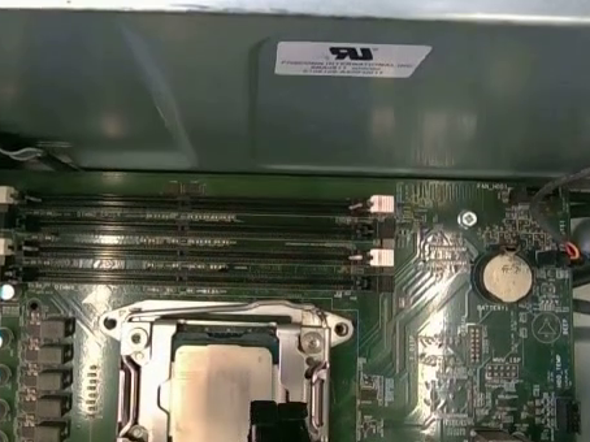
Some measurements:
Tell me the distance between the camera and the cpu near 216,389. (Unit: inches) Answer: The cpu near 216,389 sits about 7.8 inches away.
Tell me the distance between the camera and the spot at 360,60. (Unit: inches) Answer: The spot at 360,60 sits about 4.3 inches away.
Tell me the distance between the camera and the spot at 139,433. (Unit: inches) Answer: The spot at 139,433 sits about 7.7 inches away.
Tell me the distance between the camera and the spot at 468,320. (Unit: inches) Answer: The spot at 468,320 sits about 8.6 inches away.
Tell me the distance between the camera and the spot at 406,42. (Unit: inches) Answer: The spot at 406,42 sits about 3.9 inches away.
Tell me the distance between the camera and the spot at 551,430. (Unit: inches) Answer: The spot at 551,430 sits about 8.5 inches away.
ok so the spot at 302,126 and the spot at 296,99, which one is further away from the camera in this shot Answer: The spot at 302,126 is deeper.
How much is the distance from the cpu near 216,389 to the spot at 360,60, in inches? Answer: I get 5.5 inches.
